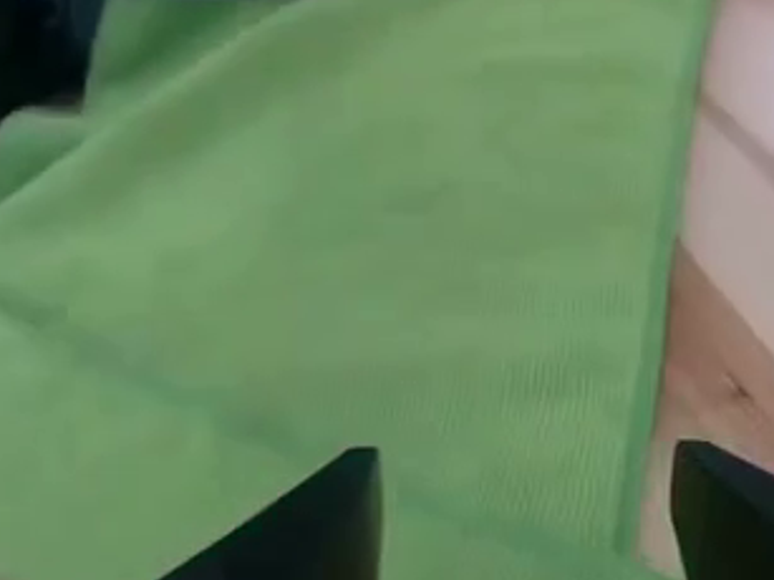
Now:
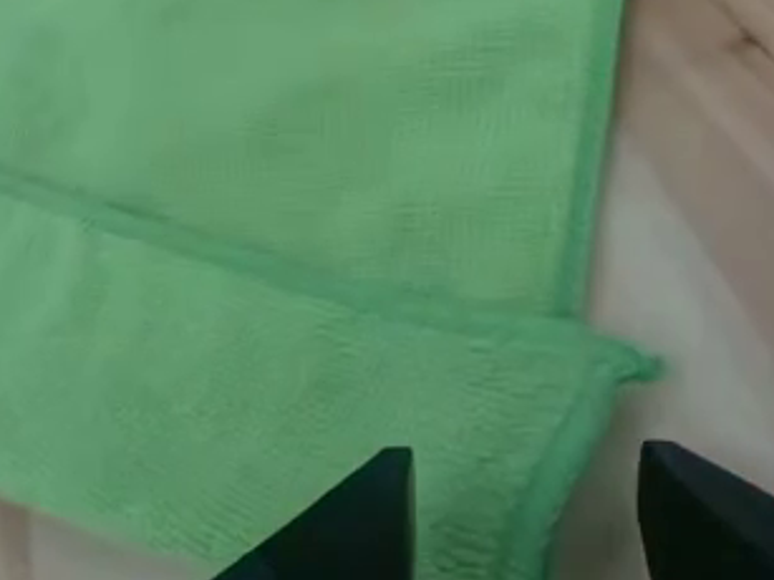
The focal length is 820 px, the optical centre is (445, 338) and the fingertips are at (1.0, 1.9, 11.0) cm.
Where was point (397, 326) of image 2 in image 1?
[489, 545]
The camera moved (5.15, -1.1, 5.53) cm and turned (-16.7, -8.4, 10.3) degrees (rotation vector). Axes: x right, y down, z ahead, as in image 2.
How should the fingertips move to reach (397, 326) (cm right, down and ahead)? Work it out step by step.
Same point in image 1: (489, 545)
Lens distortion: small
Without the rotation = (489, 545) rotated by (16.7, 8.4, -10.3) degrees = (624, 282)
Disparity in x = 624 - 397 = 227 px
Pixels from centre = 624 - 445 = 179 px
Depth = (focal length × move right - pixels from centre × move ahead) / disparity = (820 × 5.15 - 179 × 5.53) / 227 = (4223 - 989.87) / 227 = 3233.13 / 227 = 14.2 cm
Right of the camera = (x - centre x) × depth / focal length = (397 - 445) × 14.2 / 820 = -0.8 cm
Down from the camera = (y - centre y) × depth / focal length = (326 - 338) × 14.2 / 820 = -0.2 cm
Offset = (right, down, depth) - fingertips = (-0.8, -0.2, 14.2) - (1.0, 1.9, 11.0) = (-1.8, -2.1, 3.2) cm
Would closing now pinch that exact spot? no
